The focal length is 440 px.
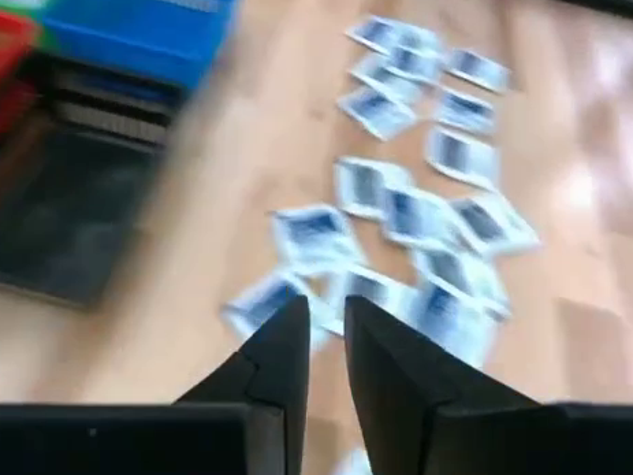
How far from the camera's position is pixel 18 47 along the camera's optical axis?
259 mm

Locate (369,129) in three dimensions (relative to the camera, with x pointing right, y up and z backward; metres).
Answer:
(0.042, 0.087, -0.361)

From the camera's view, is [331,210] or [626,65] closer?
[331,210]

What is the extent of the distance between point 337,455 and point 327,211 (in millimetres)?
152

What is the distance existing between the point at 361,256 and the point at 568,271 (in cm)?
14.9

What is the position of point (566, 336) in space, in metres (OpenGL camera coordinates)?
(0.158, -0.062, -0.288)

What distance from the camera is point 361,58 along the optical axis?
16.30 inches

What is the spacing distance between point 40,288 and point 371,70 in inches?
12.74

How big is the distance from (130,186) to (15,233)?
0.236 feet

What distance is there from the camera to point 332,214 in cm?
30.5

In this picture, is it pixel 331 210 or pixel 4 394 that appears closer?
pixel 4 394

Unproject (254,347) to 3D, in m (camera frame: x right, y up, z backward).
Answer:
(-0.011, -0.019, -0.076)

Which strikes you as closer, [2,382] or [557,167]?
[2,382]

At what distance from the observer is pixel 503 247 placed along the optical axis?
31.8 cm

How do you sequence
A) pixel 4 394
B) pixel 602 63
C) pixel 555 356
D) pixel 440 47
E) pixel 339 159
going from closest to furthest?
pixel 4 394 < pixel 555 356 < pixel 339 159 < pixel 440 47 < pixel 602 63

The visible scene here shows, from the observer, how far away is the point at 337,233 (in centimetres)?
29.7

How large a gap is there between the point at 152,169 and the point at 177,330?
11.7cm

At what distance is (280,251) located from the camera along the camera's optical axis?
281 mm

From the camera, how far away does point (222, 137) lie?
1.067 feet

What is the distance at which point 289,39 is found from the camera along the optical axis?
41.0 centimetres

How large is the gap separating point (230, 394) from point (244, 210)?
239 millimetres

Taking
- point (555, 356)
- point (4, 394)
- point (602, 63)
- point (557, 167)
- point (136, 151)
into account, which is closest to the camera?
point (4, 394)

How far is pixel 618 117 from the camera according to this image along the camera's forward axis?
43.9 centimetres
